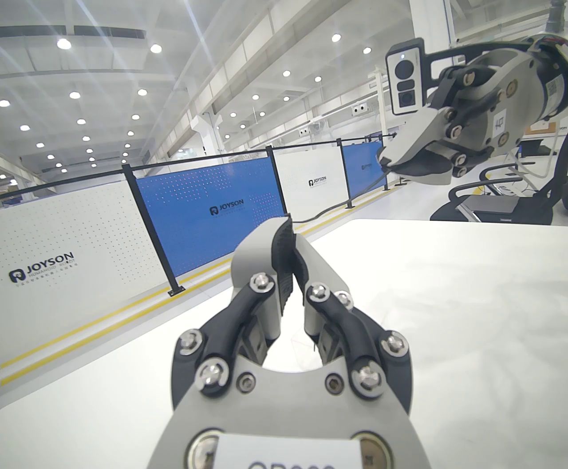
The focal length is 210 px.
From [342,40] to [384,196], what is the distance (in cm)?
362.4

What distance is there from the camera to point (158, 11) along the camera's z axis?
3.014 meters

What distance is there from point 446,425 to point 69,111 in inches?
260.12

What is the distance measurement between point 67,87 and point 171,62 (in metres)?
1.950

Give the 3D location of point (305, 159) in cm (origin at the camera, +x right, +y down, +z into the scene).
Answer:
(23.3, -102.0, 287.4)

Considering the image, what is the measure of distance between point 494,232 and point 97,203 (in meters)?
2.230

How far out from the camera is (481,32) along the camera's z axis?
3504 millimetres

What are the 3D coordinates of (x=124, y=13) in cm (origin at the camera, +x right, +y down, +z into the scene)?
(-249.0, -332.8, 281.6)

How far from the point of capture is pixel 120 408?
9.93 inches

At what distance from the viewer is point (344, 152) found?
10.827ft

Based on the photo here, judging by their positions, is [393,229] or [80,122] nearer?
[393,229]

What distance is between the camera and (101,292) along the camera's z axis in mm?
1619

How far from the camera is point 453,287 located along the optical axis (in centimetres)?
33.7

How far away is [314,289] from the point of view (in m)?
0.088

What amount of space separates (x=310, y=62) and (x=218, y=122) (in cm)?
276.4

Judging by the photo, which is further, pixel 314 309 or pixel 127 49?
pixel 127 49

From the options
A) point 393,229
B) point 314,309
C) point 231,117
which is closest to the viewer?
point 314,309

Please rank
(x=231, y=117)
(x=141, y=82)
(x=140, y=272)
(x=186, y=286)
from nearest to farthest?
(x=140, y=272)
(x=186, y=286)
(x=141, y=82)
(x=231, y=117)

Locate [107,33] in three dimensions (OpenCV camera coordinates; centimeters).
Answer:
(-288.9, -318.0, 299.2)

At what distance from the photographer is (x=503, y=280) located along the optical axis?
12.40 inches

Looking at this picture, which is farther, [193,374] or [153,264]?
[153,264]

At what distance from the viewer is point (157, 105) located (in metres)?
4.979

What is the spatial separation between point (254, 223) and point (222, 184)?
56.3 cm
